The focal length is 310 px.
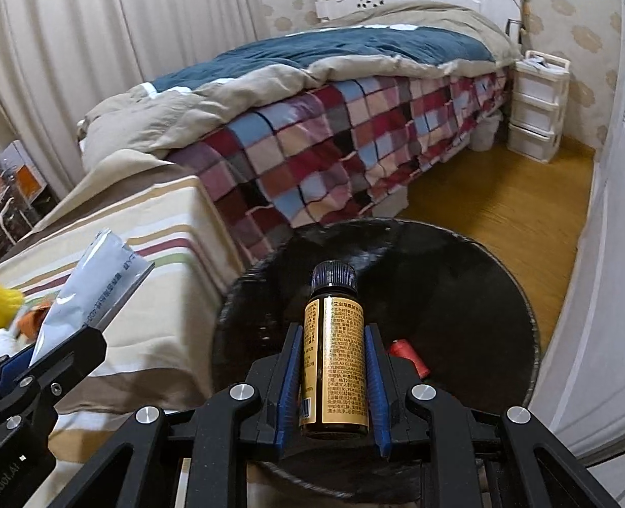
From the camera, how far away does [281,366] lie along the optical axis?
0.090 metres

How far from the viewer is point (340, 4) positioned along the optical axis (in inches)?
71.95

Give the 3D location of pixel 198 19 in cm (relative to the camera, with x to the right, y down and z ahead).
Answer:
(-83.2, -163.2, 162.0)

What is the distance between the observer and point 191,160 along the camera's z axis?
463 mm

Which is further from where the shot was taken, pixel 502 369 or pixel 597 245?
pixel 597 245

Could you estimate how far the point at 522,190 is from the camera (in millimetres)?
1165

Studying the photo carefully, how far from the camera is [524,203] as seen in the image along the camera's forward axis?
1.102m

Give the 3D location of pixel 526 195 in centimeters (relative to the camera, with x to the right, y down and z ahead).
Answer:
(94.9, -26.5, 113.8)

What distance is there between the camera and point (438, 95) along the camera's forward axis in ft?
2.819

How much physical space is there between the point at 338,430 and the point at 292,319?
0.234 meters

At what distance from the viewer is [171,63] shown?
1.661m

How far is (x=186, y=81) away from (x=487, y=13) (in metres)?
1.656

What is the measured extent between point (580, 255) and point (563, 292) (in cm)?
15.0

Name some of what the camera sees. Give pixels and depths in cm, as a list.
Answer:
- checked blanket [333,151]: 65.7 cm
- sachet [84,278]: 12.0 cm
- black-lined bin [486,293]: 25.5 cm

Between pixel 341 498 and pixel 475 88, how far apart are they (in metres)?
1.358

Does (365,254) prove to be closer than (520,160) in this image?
Yes

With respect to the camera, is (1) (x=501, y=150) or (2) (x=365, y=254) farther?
(1) (x=501, y=150)

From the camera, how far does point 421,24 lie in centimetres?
118.1
